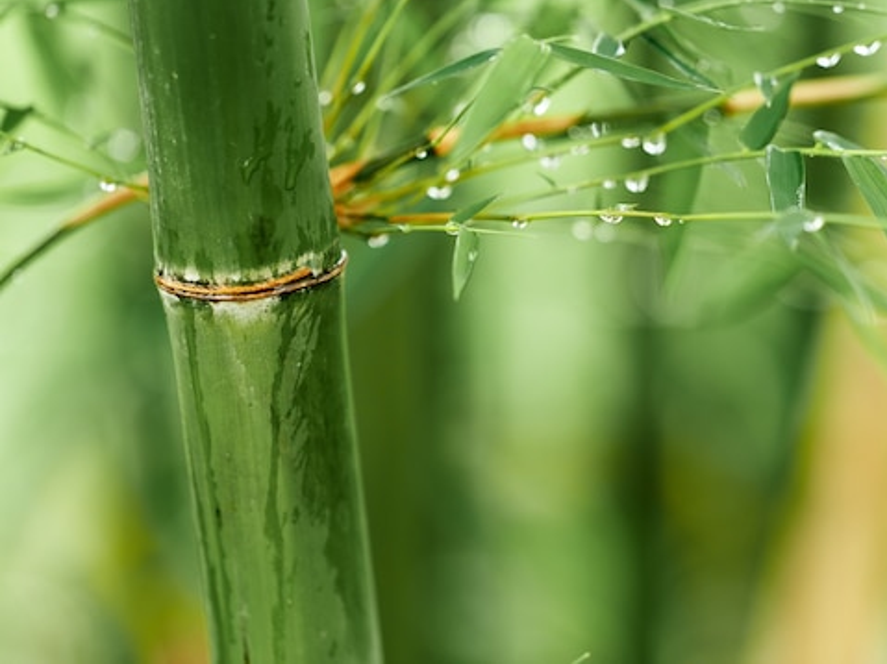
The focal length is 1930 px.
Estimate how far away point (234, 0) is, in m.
0.491
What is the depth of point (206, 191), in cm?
51.0
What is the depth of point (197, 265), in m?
0.523
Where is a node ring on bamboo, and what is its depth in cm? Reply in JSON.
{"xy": [250, 289], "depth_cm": 52.4}
